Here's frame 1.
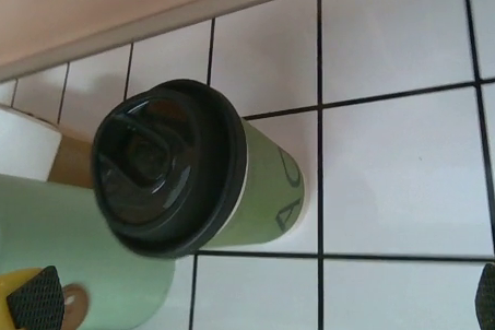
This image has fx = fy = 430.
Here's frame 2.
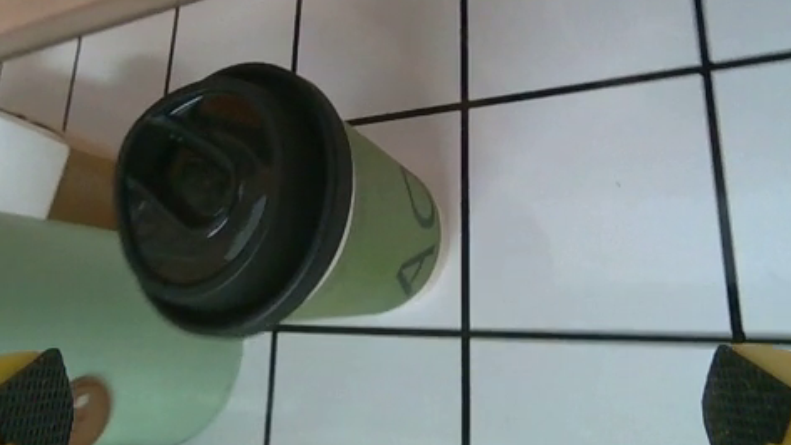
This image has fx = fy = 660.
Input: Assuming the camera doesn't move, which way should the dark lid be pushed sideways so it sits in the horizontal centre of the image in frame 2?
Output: Right
